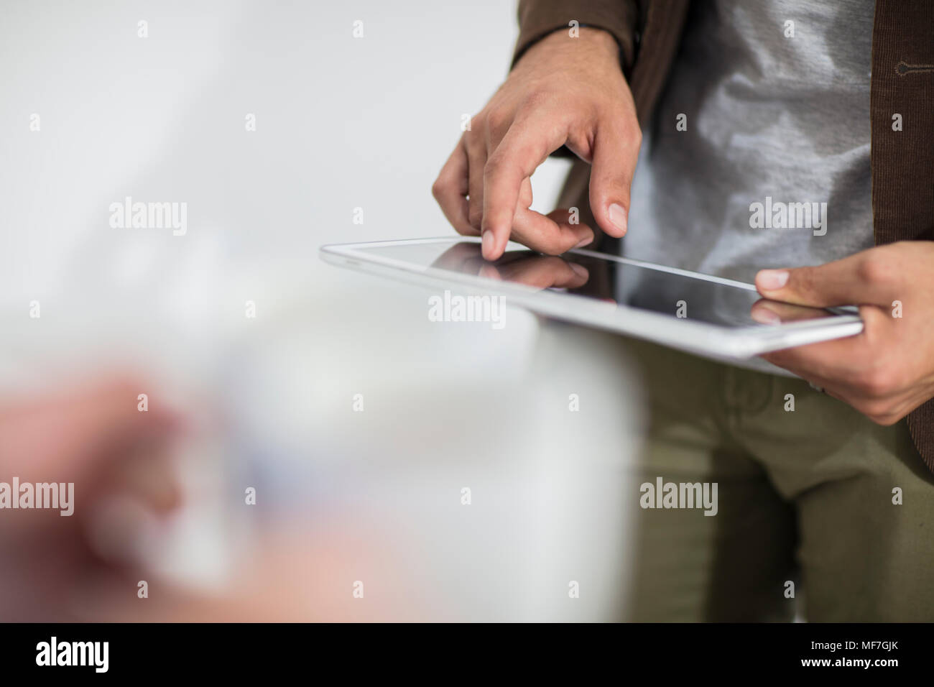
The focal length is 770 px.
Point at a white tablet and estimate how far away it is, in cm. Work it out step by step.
Pixel: (609, 292)
Endpoints: (321, 248), (856, 333)
Size in pixels = √((856 - 321)² + (333 - 248)²) = 542 px
Actual size ≈ 24.5 cm
Distance from the camera = focal length × actual size / size in pixels = 770 × 24.5 / 542 = 34.8 cm
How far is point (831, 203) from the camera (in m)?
0.425
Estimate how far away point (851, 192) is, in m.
0.419
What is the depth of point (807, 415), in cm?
43.9
